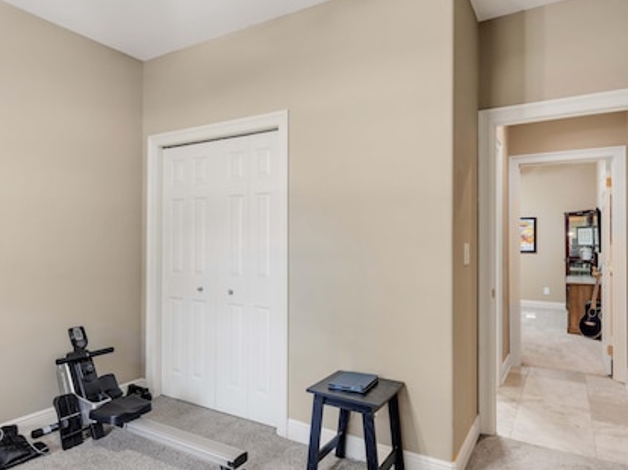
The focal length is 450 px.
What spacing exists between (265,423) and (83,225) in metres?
1.96

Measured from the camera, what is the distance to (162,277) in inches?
145

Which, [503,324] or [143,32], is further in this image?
[503,324]

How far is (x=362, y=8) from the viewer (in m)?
2.71

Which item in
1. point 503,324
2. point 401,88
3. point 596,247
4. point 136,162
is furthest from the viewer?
point 596,247

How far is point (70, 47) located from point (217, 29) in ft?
3.54

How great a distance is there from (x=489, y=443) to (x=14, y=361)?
10.3 feet

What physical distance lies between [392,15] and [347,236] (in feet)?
4.28

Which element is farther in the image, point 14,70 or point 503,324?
point 503,324

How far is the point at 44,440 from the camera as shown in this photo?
9.19 ft

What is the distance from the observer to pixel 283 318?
2.97 metres

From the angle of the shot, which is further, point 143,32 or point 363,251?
point 143,32

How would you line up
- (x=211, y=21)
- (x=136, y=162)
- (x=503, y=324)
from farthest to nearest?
1. (x=503, y=324)
2. (x=136, y=162)
3. (x=211, y=21)

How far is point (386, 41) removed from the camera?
263 centimetres

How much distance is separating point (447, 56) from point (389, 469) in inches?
87.8

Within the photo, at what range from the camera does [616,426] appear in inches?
132

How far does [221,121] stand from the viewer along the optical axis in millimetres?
3269

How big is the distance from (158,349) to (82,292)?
806 mm

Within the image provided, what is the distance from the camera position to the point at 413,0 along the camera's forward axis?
2.55m

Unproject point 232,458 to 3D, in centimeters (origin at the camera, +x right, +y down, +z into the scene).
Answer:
(-43, 116, 232)

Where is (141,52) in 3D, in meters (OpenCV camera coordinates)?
(-1.41, -1.49, 3.53)

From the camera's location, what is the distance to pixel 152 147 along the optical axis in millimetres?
3640

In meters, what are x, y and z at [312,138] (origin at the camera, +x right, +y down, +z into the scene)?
(-0.02, -0.62, 2.88)
